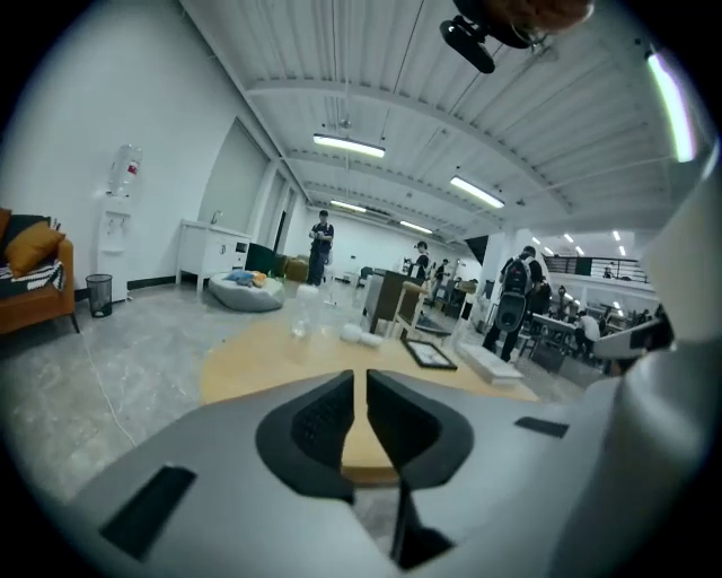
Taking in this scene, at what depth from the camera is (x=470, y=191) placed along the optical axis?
2.473 metres

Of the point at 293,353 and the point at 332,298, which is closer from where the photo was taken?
the point at 293,353

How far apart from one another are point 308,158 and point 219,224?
2236mm

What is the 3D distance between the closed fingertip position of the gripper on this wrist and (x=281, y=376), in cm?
29.0

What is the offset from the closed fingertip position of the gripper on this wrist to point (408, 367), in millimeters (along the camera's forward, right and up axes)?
(368, 139, -187)

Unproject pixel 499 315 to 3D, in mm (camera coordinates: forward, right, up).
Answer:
(1677, 1645, -326)

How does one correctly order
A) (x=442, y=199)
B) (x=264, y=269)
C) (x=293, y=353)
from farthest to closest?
(x=442, y=199) > (x=264, y=269) > (x=293, y=353)

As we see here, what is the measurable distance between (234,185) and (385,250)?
3.944 meters

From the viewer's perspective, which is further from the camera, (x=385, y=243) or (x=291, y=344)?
(x=385, y=243)

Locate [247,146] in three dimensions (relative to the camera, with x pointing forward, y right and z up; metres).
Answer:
(2.145, -1.983, 2.506)

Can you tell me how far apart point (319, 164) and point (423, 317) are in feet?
12.093

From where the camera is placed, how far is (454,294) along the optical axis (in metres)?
4.563

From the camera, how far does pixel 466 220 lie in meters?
4.342

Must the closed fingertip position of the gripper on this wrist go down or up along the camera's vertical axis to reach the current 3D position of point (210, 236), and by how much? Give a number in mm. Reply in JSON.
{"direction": "up", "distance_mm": 641}

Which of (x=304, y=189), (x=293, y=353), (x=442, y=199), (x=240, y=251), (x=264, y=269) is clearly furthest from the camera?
(x=304, y=189)

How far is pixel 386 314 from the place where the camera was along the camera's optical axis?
6.162 feet

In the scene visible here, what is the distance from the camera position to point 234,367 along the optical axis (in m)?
0.280

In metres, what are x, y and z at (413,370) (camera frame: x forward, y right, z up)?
(0.463, 0.158, -0.245)

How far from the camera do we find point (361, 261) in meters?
4.837

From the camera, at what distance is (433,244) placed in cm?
489.6

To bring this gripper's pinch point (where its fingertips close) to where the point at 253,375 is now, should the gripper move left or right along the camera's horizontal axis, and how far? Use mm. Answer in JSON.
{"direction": "left", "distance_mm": 218}

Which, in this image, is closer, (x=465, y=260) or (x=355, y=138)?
(x=355, y=138)

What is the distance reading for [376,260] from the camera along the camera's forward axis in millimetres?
4880

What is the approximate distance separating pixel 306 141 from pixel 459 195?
345.3 centimetres

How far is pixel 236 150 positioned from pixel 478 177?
4.214 meters

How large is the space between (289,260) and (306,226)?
1.378 m

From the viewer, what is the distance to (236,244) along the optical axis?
2080mm
